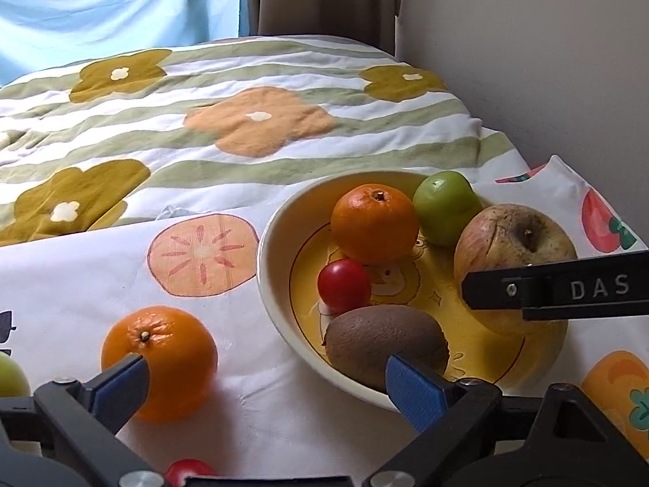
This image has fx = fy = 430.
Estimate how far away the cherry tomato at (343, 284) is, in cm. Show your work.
True span ≈ 3.1 cm
Opposite edges: (319, 293), (368, 277)
Span in the image = √((368 - 319)² + (293 - 277)²) = 52 px
Depth = focal length · true span / span in the image = 430 · 3.1 / 52 = 25.6 cm
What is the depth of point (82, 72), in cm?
102.4
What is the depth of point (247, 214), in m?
0.33
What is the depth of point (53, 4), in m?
1.13
